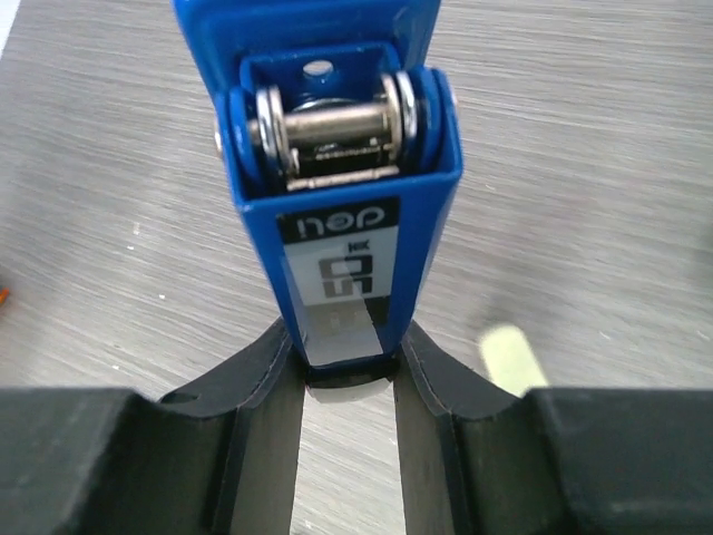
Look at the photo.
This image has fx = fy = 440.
If I'm looking through this camera, how far away is the surface at (640, 369) (m)? Answer in JSON.
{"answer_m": 0.260}

how far away is the surface at (30, 202) from the camera in this shot
Use m. Answer in JSON.
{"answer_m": 0.415}

i need the depth for the surface at (374, 155)
Use m. Answer in JSON.
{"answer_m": 0.062}

Could you check which is nearer to the camera, the surface at (207, 112) or the surface at (344, 464)? Answer in JSON.
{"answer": "surface at (344, 464)"}

Could you tell me how far apart the surface at (344, 464) and the surface at (647, 415) really are (m)? Answer in JSON.
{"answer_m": 0.297}

need distance the surface at (640, 369) to the surface at (207, 112)
Use m. Answer in JSON.
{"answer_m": 0.373}

Depth estimate for the surface at (347, 155), please. Use m. Answer in JSON.
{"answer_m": 0.061}

